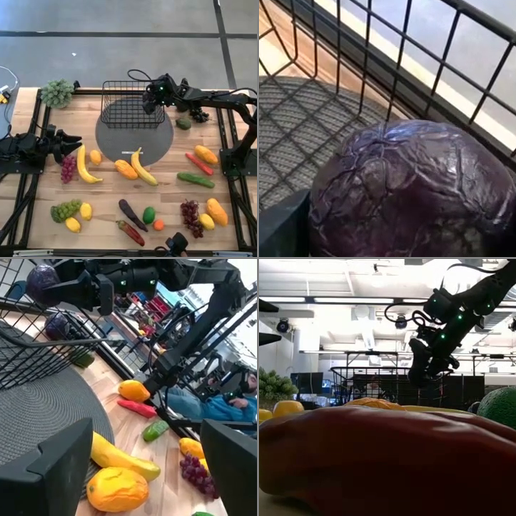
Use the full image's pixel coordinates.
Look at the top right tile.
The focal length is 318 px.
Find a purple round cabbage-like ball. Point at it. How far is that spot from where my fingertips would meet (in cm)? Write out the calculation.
Where the fingertips would meet: pixel (409, 200), depth ≈ 10.9 cm
Purple round cabbage-like ball: pixel (413, 215), depth ≈ 7.9 cm
Forward = object depth − fingertip depth = 7.9 − 10.9 = -3.0 cm
Right of the fingertips ≈ -0.2 cm
Down from the fingertips ≈ -0.1 cm
Total distance = √(forward² + right² + down²) = √((-3.0)² + (-0.2)² + (-0.1)²) = 3.0 cm
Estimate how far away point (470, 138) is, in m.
0.10
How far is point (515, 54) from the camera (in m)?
1.35
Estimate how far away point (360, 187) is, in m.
0.08
